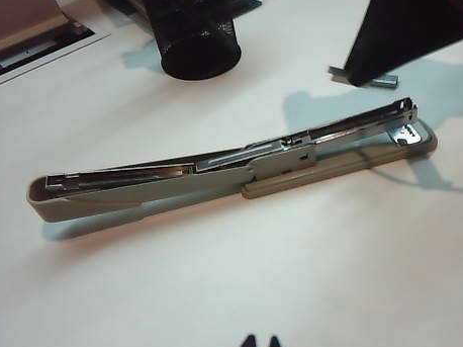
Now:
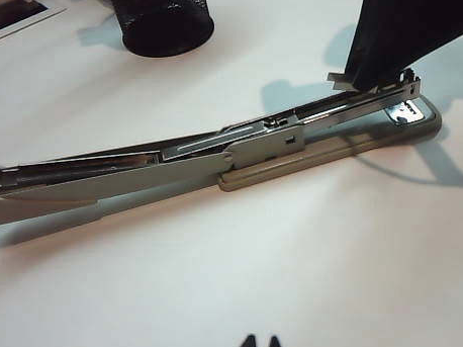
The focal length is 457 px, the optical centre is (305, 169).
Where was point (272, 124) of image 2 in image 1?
[288, 143]
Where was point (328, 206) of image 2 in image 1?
[334, 214]
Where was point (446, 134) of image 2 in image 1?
[440, 153]
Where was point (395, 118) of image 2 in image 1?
[396, 140]
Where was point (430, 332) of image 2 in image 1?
[414, 321]
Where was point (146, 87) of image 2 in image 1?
[181, 106]
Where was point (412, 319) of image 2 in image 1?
[401, 310]
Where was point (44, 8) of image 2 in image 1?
[92, 33]
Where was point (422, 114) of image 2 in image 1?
[420, 137]
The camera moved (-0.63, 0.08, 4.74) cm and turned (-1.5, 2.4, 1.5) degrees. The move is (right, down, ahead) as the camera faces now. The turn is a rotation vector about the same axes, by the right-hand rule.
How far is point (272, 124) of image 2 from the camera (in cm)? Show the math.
In image 1: (288, 143)
Lens distortion: small
With the camera's turn undone = (288, 143) rotated by (1.5, -2.4, -1.5) degrees = (268, 132)
Shift in y = 132 − 124 = 8 px, too small to triangulate
Depth ≈ 28.8 cm
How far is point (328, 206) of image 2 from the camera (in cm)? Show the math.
In image 1: (334, 214)
Lens distortion: small
With the camera's turn undone = (334, 214) rotated by (1.5, -2.4, -1.5) degrees = (316, 201)
Shift in x = 316 − 328 = -12 px
Pixels from centre = 316 − 305 = 11 px
Depth = (focal length × move right − pixels from centre × move ahead) / shift = (457 × (-0.63) − 11 × 4.74) / (-12) = (-287.91 − 52.14) / (-12) = -340.05 / (-12) = 28.3 cm
